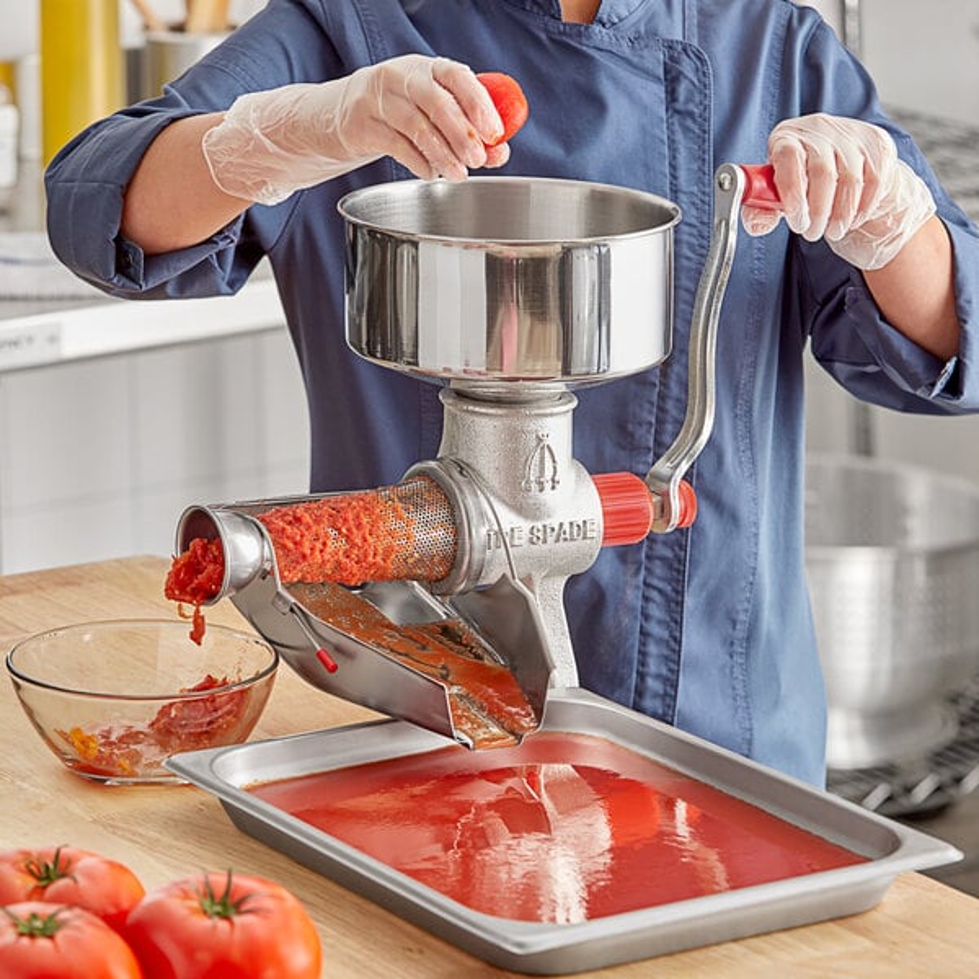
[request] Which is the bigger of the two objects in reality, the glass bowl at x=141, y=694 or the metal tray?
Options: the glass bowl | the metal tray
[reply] the metal tray
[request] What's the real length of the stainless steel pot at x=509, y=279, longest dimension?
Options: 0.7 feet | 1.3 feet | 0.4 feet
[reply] 0.7 feet
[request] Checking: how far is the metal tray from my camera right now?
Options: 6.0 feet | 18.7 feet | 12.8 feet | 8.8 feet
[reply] 6.0 feet
